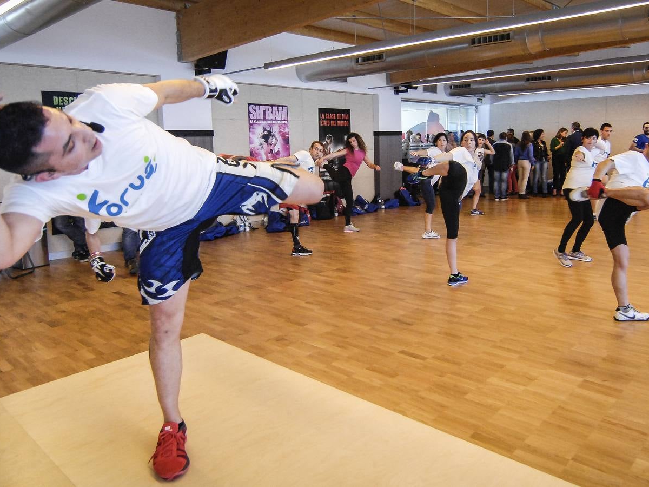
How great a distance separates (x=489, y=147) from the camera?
39.8 feet

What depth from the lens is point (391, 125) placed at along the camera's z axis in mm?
13062

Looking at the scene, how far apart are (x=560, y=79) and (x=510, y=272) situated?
8461 millimetres

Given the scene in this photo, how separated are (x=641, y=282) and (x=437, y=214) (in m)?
5.95

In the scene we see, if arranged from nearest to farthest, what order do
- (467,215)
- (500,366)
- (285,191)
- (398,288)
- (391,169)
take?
(285,191) < (500,366) < (398,288) < (467,215) < (391,169)

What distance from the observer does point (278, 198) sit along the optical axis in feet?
7.94

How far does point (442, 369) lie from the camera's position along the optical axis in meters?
3.40

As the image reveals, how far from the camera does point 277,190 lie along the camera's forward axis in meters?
2.40

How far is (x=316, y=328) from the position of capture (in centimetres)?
431

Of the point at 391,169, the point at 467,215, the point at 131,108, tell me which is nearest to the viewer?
the point at 131,108

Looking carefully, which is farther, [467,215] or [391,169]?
[391,169]

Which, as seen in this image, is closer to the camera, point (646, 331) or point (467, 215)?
point (646, 331)

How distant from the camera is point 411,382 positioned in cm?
323

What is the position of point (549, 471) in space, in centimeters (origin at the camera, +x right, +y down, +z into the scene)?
(99, 100, 228)

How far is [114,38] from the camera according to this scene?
819 centimetres

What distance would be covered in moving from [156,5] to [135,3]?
0.29m

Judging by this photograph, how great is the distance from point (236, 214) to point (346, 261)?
444cm

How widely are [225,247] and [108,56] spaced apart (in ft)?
10.8

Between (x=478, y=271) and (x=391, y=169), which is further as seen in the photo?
(x=391, y=169)

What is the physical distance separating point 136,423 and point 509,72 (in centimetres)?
1090

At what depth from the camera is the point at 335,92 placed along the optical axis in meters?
11.7

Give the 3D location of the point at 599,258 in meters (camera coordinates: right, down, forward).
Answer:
(3.34, 0.19, 6.28)

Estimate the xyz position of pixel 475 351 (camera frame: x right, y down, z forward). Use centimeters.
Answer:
(105, 75, 365)
